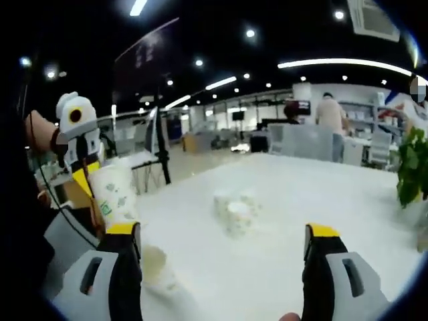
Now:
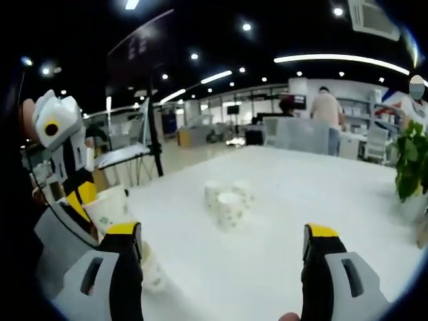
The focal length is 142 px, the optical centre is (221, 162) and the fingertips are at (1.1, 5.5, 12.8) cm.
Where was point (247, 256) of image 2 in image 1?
[256, 262]
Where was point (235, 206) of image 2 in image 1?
[244, 215]
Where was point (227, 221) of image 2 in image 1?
[236, 229]
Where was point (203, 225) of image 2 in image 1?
[213, 232]
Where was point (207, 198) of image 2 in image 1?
[216, 207]
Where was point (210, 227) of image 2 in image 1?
[219, 235]
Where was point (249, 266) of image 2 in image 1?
[257, 271]
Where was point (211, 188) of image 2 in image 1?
[220, 198]
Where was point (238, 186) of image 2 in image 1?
[247, 196]
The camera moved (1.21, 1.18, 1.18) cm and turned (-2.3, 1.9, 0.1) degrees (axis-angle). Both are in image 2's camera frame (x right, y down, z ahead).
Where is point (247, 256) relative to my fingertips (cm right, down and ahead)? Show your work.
In image 1: (256, 262)
Lens distortion: too large to triangulate
Depth: about 23.2 cm
Right of the camera: about 5.3 cm
Down from the camera: about 18.5 cm
Offset = (right, down, depth) - fingertips = (5.3, 18.5, 23.2) - (1.1, 5.5, 12.8) = (4.2, 13.0, 10.4) cm
Between the fingers? no
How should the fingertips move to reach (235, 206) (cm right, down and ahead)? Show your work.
In image 1: (244, 215)
Lens distortion: small
Corrected for the turn = (244, 215) rotated by (2.3, -1.9, -0.1) degrees = (239, 208)
Parallax in x = 239 - 235 = 4 px, too small to triangulate
Depth: about 29.0 cm
Right of the camera: about 3.0 cm
Down from the camera: about 9.3 cm
Offset = (right, down, depth) - fingertips = (3.0, 9.3, 29.0) - (1.1, 5.5, 12.8) = (1.9, 3.8, 16.2) cm
Between the fingers? no
